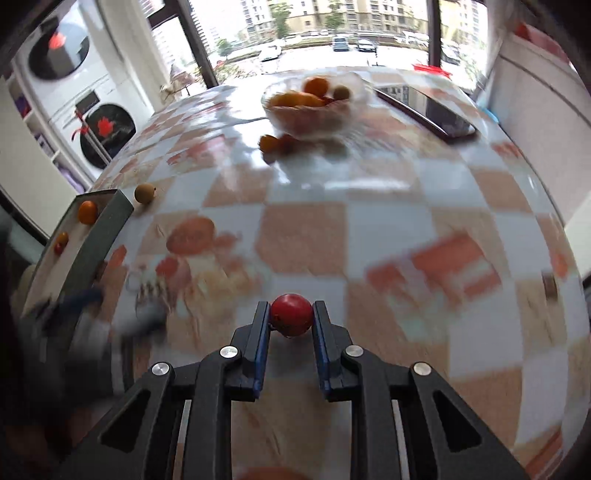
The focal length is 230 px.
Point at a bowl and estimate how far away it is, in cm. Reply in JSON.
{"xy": [302, 122], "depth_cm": 19.3}
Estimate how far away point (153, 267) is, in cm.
17.5
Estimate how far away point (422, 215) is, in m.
0.147
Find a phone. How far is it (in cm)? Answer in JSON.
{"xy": [434, 115], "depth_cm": 20.4}
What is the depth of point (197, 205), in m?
0.203
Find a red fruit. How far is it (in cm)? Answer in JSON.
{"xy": [292, 315], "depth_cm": 10.3}
